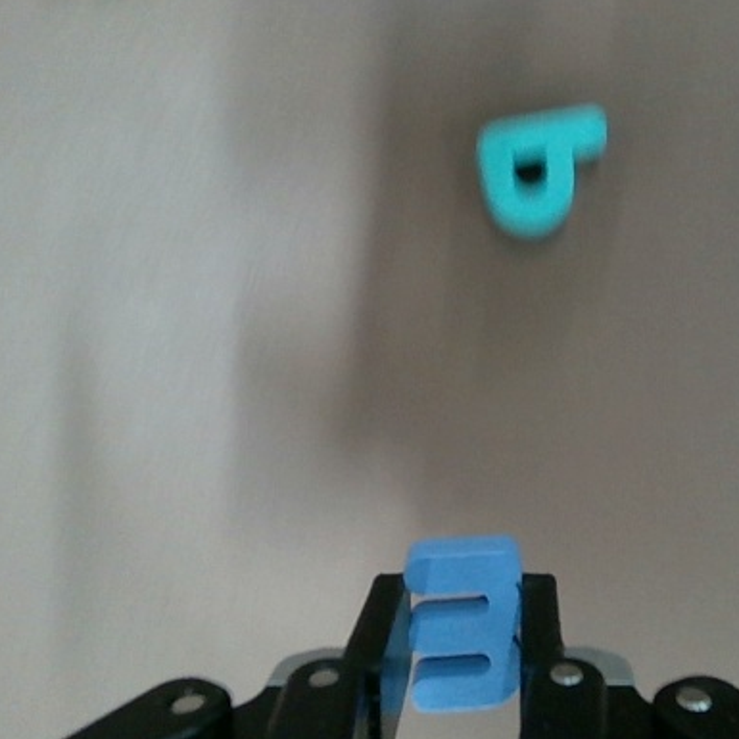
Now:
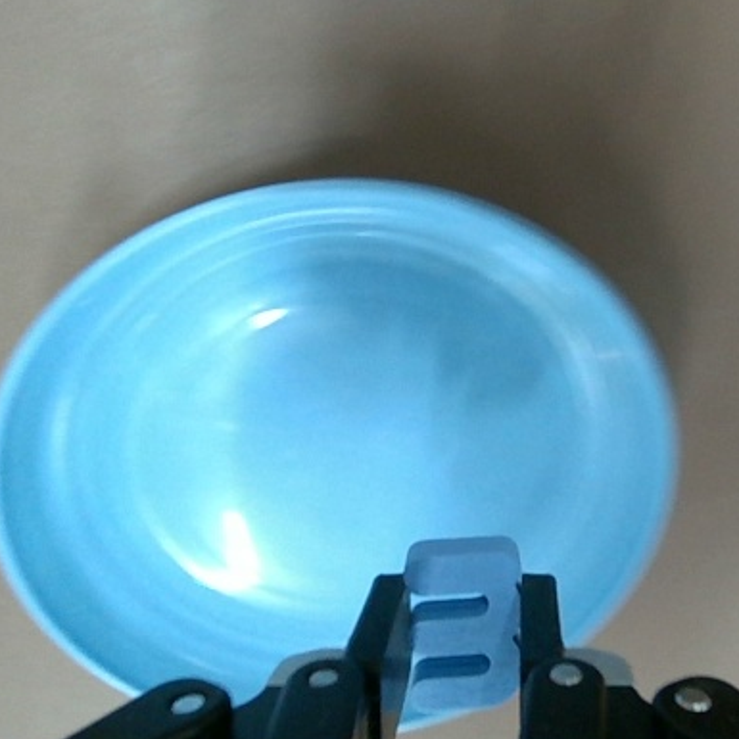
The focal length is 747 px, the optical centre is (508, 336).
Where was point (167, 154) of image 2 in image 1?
out of view
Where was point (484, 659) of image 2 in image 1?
moved
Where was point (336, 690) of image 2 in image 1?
on the gripper
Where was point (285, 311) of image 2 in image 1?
out of view
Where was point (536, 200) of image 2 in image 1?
out of view
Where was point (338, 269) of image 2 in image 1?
out of view
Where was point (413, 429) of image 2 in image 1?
out of view
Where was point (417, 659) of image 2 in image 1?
moved
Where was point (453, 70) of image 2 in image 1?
out of view
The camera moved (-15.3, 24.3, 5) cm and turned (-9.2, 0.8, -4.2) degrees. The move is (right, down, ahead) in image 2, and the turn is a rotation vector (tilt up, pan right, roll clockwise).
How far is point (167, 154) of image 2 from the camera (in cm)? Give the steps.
Match in image 1: out of view, so can't triangulate
Depth: about 19.4 cm
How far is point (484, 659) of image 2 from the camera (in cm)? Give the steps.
Match in image 1: it moved, so can't triangulate
Depth: about 14.9 cm
